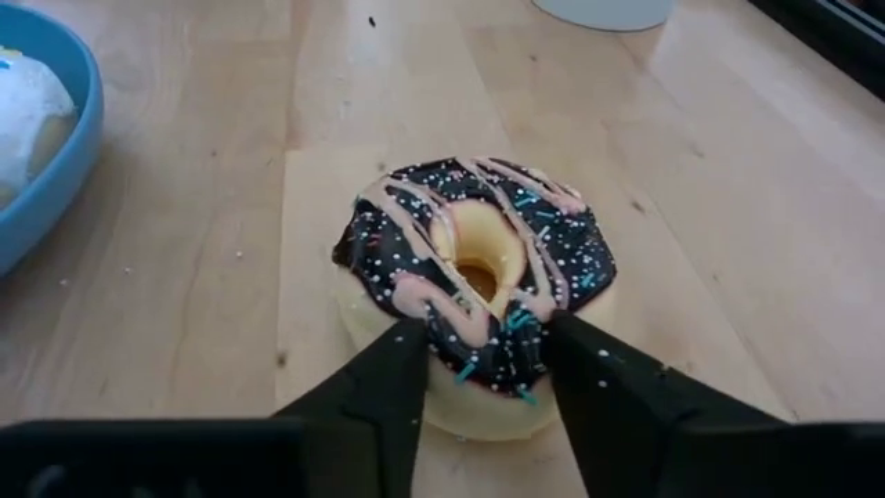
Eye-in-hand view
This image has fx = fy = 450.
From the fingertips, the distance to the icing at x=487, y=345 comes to 11 millimeters.
